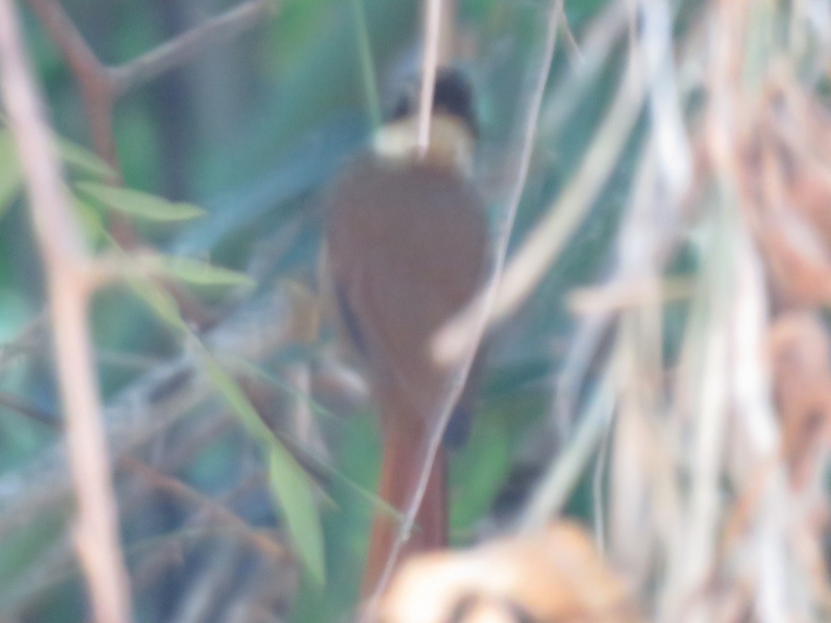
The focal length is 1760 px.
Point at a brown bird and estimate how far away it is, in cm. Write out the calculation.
Location: (408, 293)
Opposite edges: (371, 592), (446, 69)
Size in the image = sqrt((446 - 371)^2 + (592 - 69)^2) = 528 px
Actual size ≈ 17.6 cm
Distance from the camera = focal length * actual size / size in the image = 1760 * 17.6 / 528 = 58.7 cm
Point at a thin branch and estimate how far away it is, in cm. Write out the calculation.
Location: (204, 506)
Opposite edges: (123, 457), (287, 556)
Size in the image = sqrt((287 - 123)^2 + (556 - 457)^2) = 192 px
Actual size ≈ 5.1 cm
Distance from the camera = focal length * actual size / size in the image = 1760 * 5.1 / 192 = 46.8 cm
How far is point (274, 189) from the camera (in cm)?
57.6
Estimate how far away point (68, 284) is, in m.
0.271
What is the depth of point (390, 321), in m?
0.573
